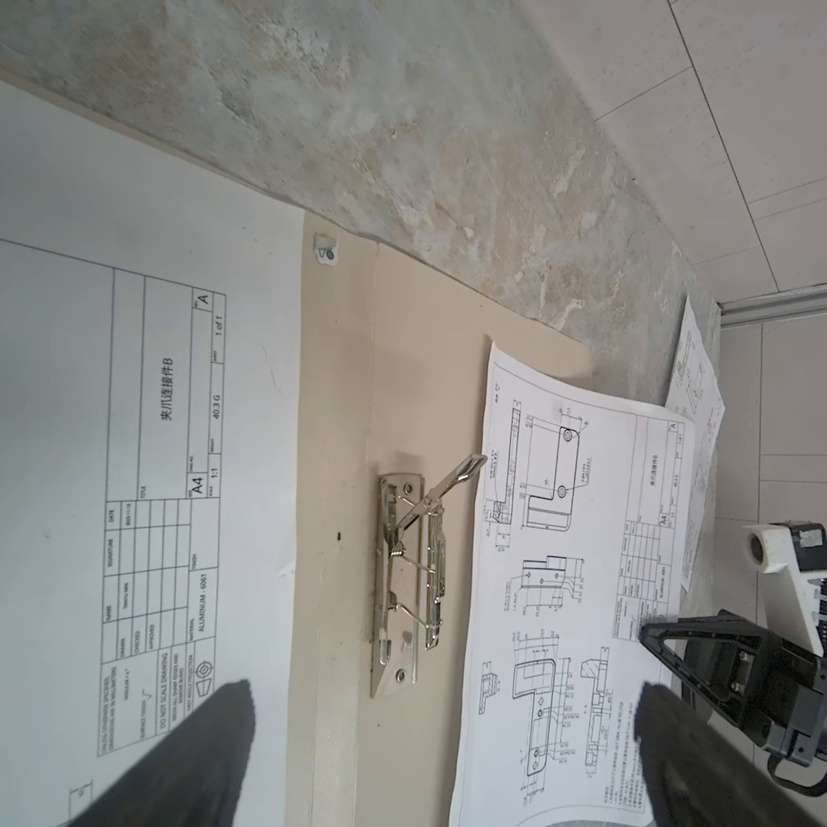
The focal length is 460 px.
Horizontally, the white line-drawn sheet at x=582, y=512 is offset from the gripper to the right.
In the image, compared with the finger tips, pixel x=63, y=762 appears lower.
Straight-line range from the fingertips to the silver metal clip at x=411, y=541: 5.7 inches.
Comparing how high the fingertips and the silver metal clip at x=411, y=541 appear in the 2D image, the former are lower.
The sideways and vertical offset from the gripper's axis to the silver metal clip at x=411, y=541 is 0.7 inches left and 2.5 inches down.
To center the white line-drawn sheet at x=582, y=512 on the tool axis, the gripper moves 4.4 inches right and 5.2 inches down.
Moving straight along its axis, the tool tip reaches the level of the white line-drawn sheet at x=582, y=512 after 9.8 inches.
